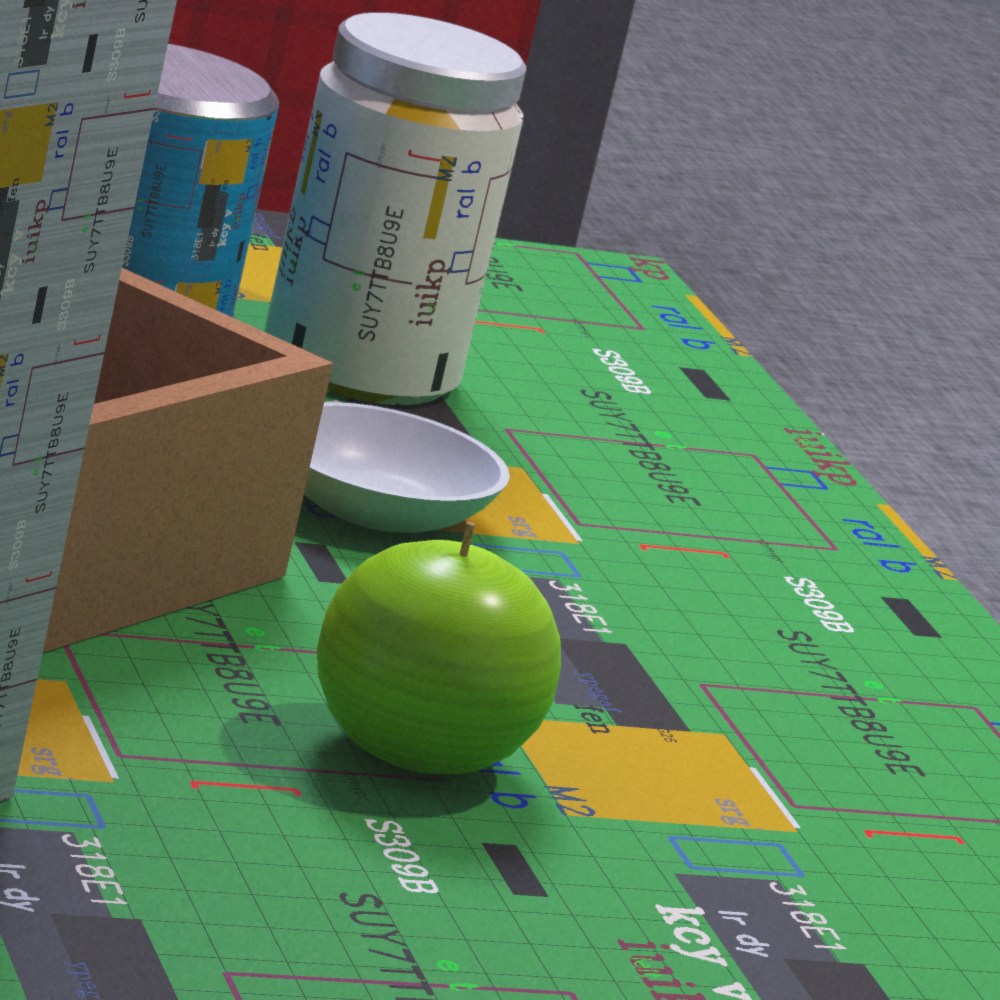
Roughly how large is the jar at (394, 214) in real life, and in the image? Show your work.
Actual span ≈ 14.2 cm
Edges: (355, 399), (437, 21)
Apparent span = sqrt((437 - 355)^2 + (399 - 21)^2) = 387 px
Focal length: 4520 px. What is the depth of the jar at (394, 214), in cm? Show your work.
Depth = focal length * actual span / apparent span = 4520 * 14.2 / 387 = 165.9 cm
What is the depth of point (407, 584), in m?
1.323
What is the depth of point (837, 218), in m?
5.447
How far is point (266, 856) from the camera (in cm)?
127.4
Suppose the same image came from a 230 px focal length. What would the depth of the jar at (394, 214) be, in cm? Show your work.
Depth = focal length * actual span / apparent span = 230 * 14.2 / 387 = 8.4 cm
